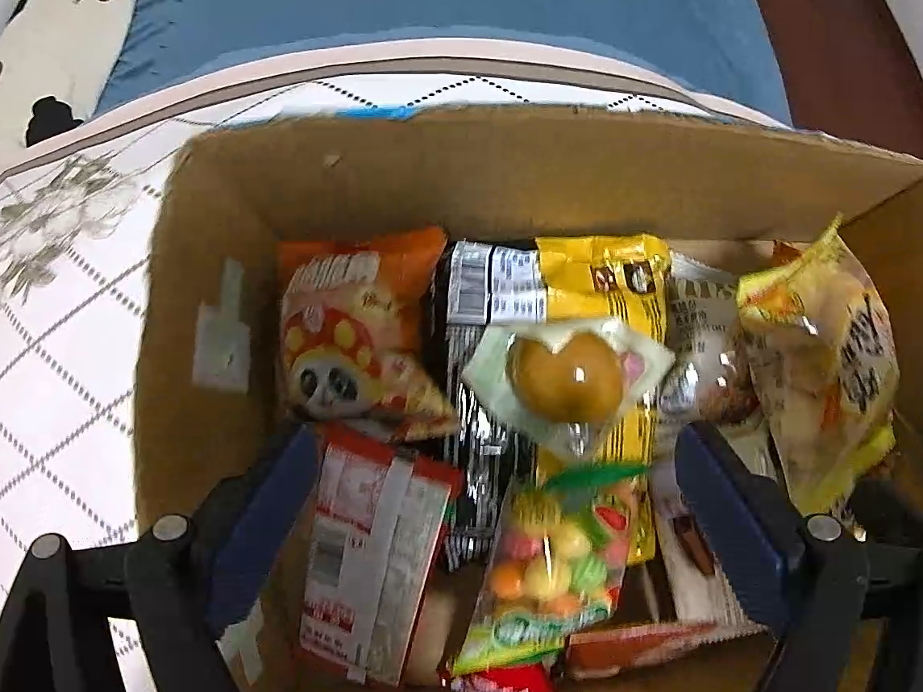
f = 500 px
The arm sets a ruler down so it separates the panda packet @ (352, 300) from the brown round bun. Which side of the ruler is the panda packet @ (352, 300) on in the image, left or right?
left
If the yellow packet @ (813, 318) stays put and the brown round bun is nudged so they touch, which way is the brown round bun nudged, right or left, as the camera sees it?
right
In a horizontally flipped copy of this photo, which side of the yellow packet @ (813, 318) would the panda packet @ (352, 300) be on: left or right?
right
